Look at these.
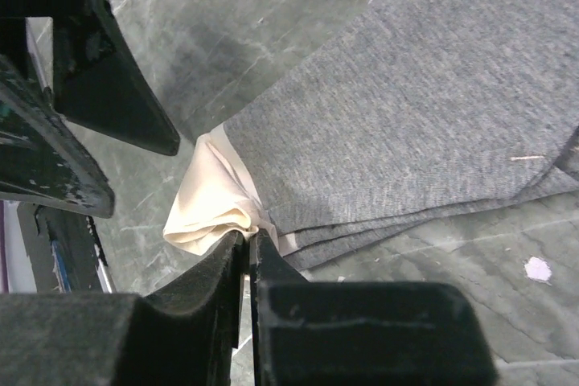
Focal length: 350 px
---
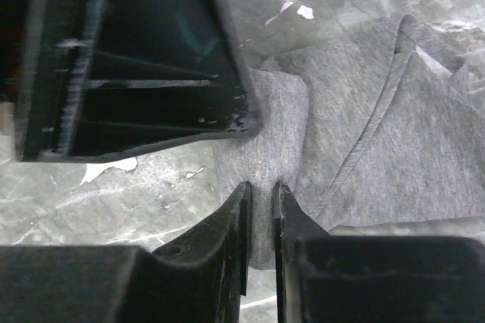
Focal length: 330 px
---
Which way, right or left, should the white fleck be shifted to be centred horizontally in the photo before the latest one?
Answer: left
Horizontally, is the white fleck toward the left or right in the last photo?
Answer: left
